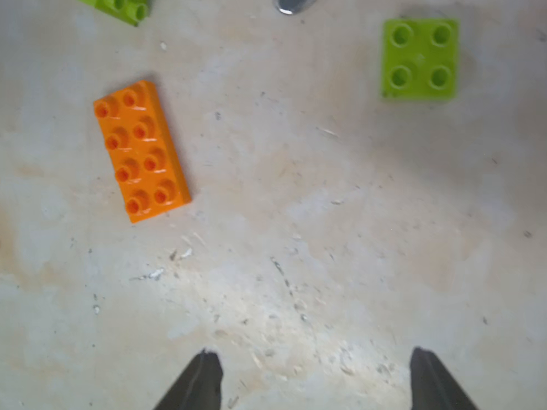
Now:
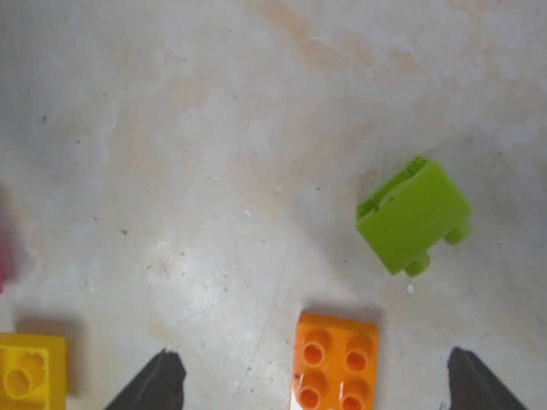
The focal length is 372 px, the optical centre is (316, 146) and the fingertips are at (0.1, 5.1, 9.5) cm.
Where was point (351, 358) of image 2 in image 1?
[126, 101]
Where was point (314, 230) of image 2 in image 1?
[89, 43]
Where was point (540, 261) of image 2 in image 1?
out of view
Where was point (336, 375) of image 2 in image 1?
[127, 122]
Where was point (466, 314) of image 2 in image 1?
[203, 42]
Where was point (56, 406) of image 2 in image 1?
out of view
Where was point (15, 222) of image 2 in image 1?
out of view
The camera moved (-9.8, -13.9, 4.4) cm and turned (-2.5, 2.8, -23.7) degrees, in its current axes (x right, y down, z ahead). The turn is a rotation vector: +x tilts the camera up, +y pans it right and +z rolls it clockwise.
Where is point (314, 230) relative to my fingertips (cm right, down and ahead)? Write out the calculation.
In image 1: (89, 43)
Lens distortion: small
Without the rotation = (89, 43) rotated by (2.5, -2.8, 23.7) degrees = (127, -68)
Disparity in y = -68 - 230 = -298 px
Pixels from centre = -68 - 146 = -214 px
Depth = (focal length · move down - pixels from centre · move ahead) / disparity = (372 · (-13.9) - (-214) · 4.4) / (-298) = (-5170.8 - (-941.6)) / (-298) = -4229.2 / (-298) = 14.2 cm
Right of the camera ≈ -0.1 cm
Down from the camera ≈ 3.0 cm
From the fingertips = (right, down, depth) - fingertips = (-0.1, 3.0, 14.2) - (0.1, 5.1, 9.5) = (-0.2, -2.1, 4.7) cm
Between the fingers? no
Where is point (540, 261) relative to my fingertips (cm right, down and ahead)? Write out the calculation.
In image 1: out of view, so can't triangulate
Estimated depth ≈ 13.8 cm
Right of the camera ≈ 8.3 cm
Down from the camera ≈ 4.0 cm
From the fingertips = (right, down, depth) - fingertips = (8.3, 4.0, 13.8) - (0.1, 5.1, 9.5) = (8.2, -1.1, 4.3) cm
Between the fingers? no
